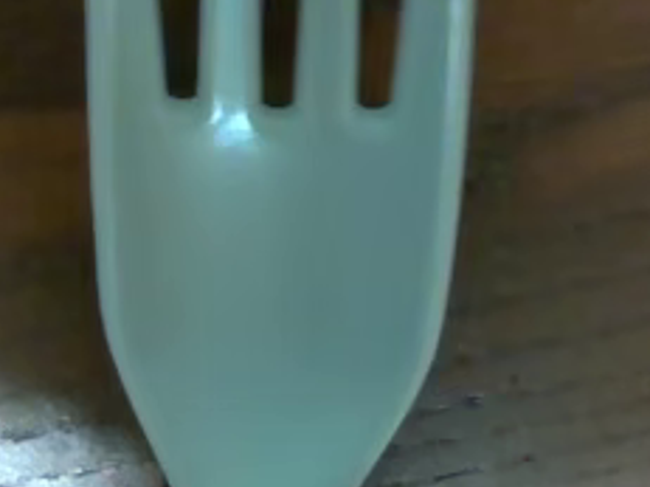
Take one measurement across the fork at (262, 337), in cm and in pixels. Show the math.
Real span ≈ 2.6 cm
Edge pixels: (108, 337), (437, 337)
Span in pixels = 437 - 108 = 329 px
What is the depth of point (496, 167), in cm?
6.7
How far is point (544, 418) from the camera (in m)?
0.08
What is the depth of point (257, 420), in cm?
7.4
